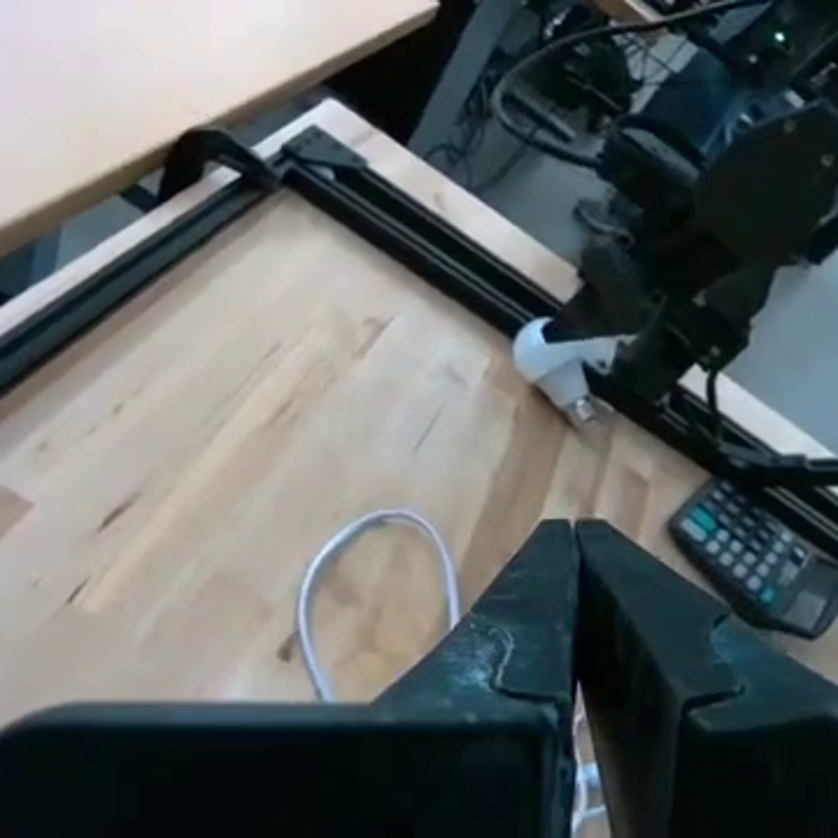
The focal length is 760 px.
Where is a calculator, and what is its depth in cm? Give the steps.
Position in the image: (783, 585)
Edge pixels: (680, 512), (831, 620)
Size in the image = √((831 − 680)² + (620 − 512)²) = 186 px
Real size ≈ 15.0 cm
Distance from the camera = focal length × real size ÷ size in the image = 760 × 15.0 ÷ 186 = 61.3 cm
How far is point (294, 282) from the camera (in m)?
0.592
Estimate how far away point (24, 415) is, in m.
0.412
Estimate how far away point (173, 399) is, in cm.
46.9
